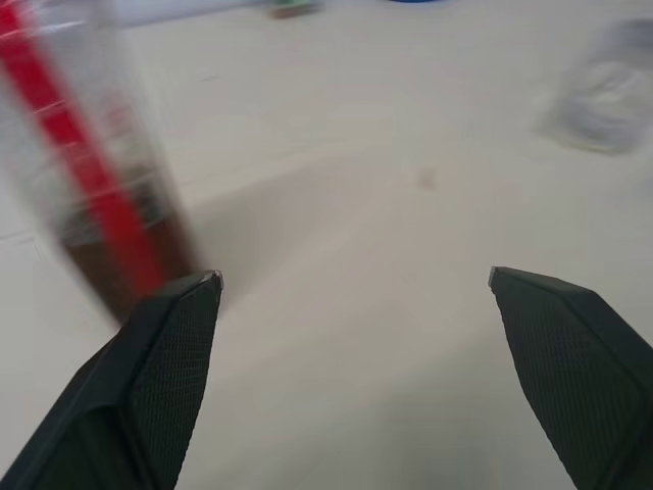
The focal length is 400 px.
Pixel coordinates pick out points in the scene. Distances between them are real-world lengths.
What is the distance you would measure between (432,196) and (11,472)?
0.247m

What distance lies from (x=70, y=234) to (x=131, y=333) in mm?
101

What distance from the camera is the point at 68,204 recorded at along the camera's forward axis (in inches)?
5.38

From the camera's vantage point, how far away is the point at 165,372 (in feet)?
0.223

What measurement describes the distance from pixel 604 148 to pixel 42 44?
0.338 m

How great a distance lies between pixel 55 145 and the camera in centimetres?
12.2

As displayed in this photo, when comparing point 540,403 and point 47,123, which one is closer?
point 540,403

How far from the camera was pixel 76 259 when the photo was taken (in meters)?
0.154

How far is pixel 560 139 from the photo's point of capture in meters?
0.305

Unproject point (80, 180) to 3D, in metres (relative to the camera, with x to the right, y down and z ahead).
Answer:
(-0.083, -0.022, 0.133)

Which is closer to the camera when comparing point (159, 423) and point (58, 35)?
point (159, 423)

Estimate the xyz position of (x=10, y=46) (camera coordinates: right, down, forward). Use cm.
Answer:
(-8.3, -5.3, 10.4)

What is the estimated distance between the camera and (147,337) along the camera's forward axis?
66mm

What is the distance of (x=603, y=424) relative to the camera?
64 millimetres

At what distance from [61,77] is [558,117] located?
0.338 m

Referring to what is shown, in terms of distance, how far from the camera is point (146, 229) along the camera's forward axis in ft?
0.514

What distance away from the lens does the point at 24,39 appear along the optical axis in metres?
0.105

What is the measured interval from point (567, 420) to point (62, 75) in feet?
0.493

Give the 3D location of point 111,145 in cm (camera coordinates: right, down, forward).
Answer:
(-7.2, -3.4, 13.3)

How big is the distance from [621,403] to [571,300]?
0.019m

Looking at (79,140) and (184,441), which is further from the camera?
(79,140)
